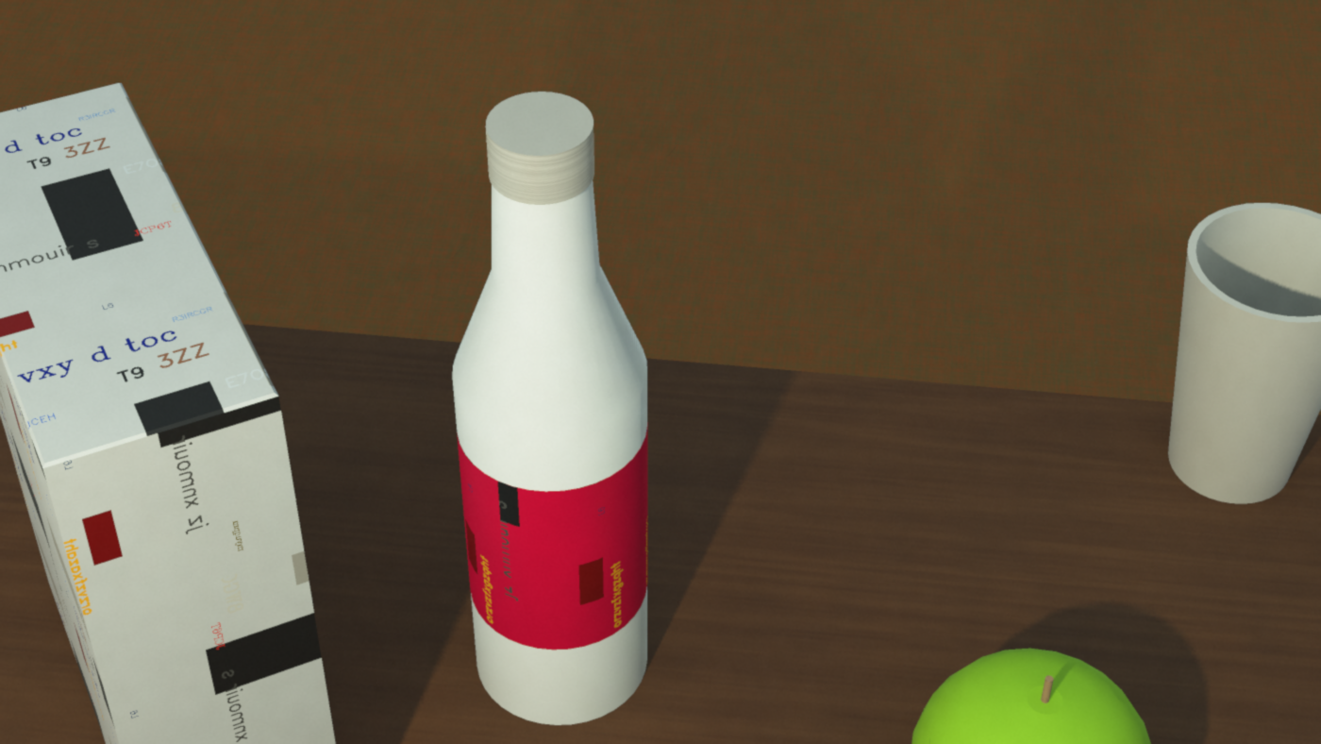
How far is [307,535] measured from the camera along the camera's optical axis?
2.574 ft

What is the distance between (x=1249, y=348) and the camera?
73.8 centimetres

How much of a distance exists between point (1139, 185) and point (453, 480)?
1.569 m

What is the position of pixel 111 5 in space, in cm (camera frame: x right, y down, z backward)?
(-64.7, -43.2, -248.5)

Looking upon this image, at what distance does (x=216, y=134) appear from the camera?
2299 millimetres

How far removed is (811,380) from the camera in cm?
84.8

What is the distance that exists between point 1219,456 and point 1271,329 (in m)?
0.071

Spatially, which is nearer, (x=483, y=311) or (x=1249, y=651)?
(x=483, y=311)

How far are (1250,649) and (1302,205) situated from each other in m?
1.566

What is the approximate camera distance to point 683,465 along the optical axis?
812 mm

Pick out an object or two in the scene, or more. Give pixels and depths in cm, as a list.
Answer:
- cup (1247, 351): 73.9 cm

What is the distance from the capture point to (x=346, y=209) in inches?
86.81

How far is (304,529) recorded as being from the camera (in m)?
0.787

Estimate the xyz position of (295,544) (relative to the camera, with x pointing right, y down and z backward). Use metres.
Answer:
(-0.101, 0.048, -0.584)

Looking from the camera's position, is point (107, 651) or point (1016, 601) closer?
point (107, 651)

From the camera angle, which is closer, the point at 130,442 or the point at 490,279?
the point at 130,442

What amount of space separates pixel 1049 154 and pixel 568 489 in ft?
5.640

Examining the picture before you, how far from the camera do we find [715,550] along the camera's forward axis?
2.559 feet
